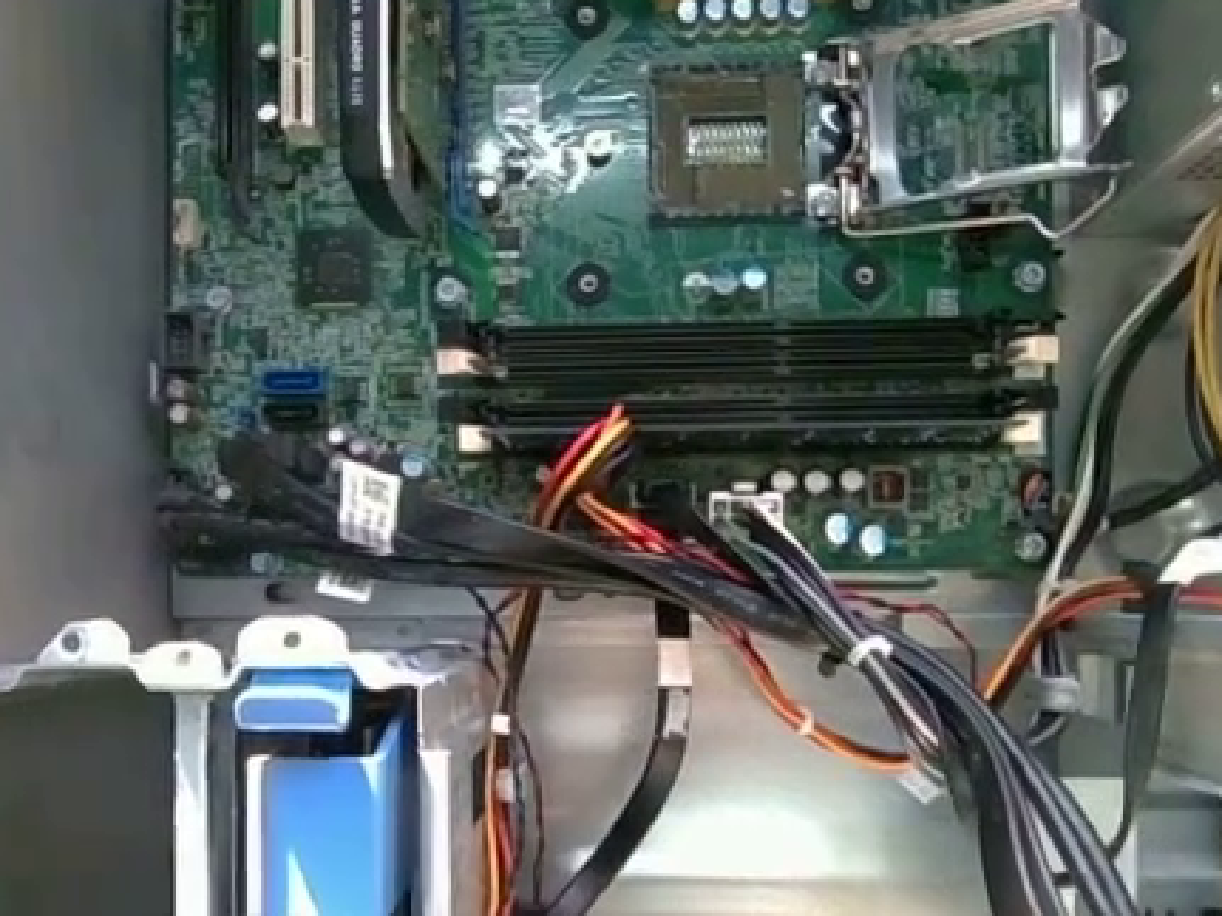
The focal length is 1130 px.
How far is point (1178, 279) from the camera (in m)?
0.287
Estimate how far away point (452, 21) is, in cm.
29.4
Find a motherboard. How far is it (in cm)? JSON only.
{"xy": [738, 199], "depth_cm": 30.5}
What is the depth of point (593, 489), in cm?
27.4
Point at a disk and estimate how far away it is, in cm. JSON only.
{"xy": [330, 826], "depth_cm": 17.7}
